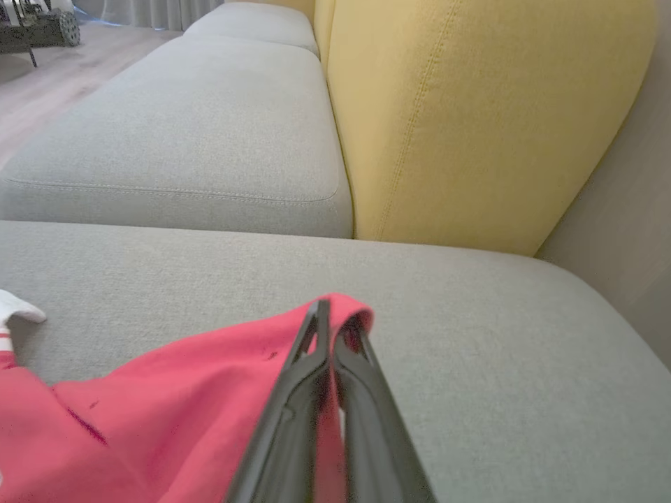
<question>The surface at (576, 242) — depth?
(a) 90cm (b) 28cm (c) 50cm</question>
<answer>c</answer>
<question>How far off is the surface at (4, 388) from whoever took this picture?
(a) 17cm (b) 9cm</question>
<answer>a</answer>
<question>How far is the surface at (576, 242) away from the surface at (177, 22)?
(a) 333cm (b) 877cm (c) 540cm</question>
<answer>a</answer>
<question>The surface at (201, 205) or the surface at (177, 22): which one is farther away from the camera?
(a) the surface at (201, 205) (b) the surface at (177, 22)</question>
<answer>b</answer>
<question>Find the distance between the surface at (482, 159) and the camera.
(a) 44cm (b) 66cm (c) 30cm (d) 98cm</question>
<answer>a</answer>
